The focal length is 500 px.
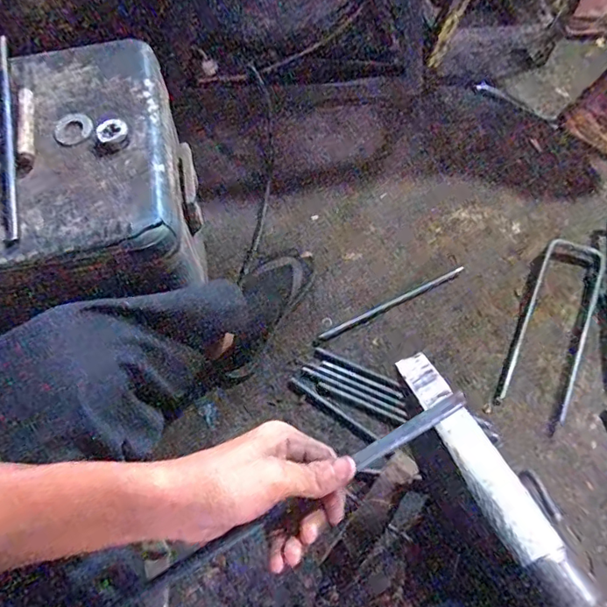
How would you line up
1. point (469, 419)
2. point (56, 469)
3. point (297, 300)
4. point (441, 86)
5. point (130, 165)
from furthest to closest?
point (441, 86), point (297, 300), point (130, 165), point (469, 419), point (56, 469)

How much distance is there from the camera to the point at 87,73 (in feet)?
1.960

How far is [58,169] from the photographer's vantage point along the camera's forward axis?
551 mm

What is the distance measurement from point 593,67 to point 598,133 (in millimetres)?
136

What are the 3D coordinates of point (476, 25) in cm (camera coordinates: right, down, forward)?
(38.6, -61.9, 110.1)

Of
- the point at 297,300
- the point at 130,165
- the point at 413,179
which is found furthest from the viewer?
the point at 413,179

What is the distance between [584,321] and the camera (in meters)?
0.871

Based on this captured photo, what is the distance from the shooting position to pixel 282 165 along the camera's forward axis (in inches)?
39.73

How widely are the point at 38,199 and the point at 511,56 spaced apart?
1076 millimetres

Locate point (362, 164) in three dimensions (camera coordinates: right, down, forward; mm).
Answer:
(120, -284, 1008)

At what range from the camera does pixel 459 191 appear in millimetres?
1003

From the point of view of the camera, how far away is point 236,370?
0.818m

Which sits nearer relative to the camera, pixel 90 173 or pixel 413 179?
pixel 90 173

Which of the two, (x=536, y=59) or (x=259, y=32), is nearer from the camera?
(x=259, y=32)

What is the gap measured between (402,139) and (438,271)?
0.312 meters

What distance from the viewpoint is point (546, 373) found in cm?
82.9

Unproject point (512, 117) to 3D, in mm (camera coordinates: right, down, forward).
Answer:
(462, -410, 1091)

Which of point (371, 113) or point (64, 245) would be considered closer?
point (64, 245)

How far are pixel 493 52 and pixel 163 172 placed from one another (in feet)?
3.092

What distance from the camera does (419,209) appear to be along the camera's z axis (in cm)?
98.2

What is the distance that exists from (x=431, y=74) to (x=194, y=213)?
0.738 metres

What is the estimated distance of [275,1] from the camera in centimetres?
99.6

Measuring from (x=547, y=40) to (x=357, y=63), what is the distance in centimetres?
43.6
